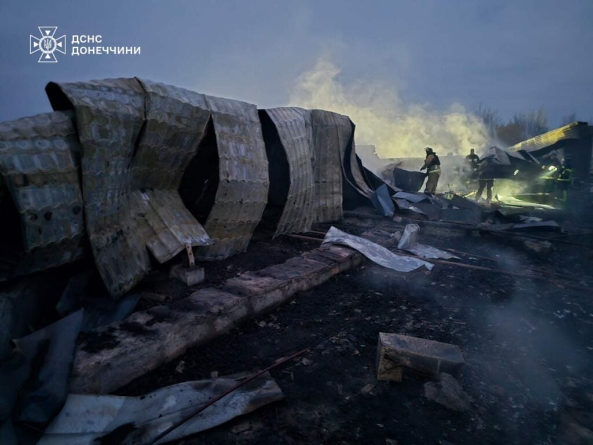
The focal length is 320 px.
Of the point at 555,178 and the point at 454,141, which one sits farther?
the point at 454,141

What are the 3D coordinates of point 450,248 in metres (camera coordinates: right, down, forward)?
(2.95, 0.50, 6.12)

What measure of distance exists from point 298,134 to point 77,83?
3806 millimetres

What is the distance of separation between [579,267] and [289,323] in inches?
196

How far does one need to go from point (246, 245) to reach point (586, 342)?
13.0ft

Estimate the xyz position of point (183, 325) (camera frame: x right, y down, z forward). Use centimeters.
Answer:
(-88, 80, 250)

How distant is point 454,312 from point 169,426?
9.55ft

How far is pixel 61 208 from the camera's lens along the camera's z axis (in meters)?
2.50

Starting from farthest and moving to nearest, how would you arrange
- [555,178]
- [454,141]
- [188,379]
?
[454,141] → [555,178] → [188,379]

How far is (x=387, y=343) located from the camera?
229cm

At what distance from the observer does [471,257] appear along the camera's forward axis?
17.9ft

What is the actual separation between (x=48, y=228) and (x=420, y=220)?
7.69 meters

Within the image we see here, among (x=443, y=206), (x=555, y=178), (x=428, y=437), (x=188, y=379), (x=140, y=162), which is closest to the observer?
(x=428, y=437)

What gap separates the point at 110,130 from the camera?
285cm

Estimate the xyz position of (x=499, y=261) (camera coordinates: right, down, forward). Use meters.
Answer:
(3.30, 0.64, 5.20)

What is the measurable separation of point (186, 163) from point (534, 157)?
18.2m

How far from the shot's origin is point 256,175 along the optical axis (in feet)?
15.1

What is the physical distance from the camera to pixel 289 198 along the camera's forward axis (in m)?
5.73

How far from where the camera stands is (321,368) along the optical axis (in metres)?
2.40

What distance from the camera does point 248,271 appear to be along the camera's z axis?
4066 mm

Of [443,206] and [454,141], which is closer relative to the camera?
[443,206]

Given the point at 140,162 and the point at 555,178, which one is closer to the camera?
the point at 140,162

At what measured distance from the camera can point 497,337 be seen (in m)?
2.91
